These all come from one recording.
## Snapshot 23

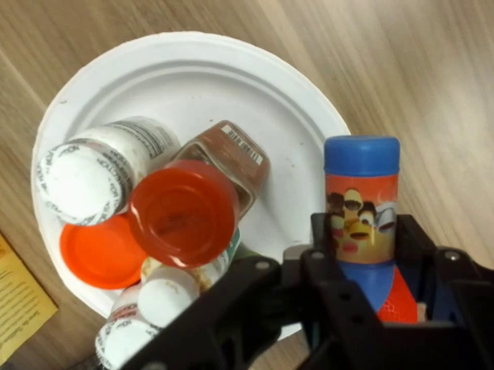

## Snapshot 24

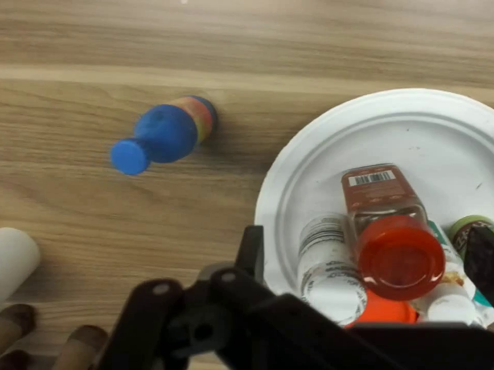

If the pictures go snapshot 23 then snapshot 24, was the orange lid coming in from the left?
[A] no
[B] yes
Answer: [B]
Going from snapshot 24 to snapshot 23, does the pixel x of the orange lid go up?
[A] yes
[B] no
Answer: [B]
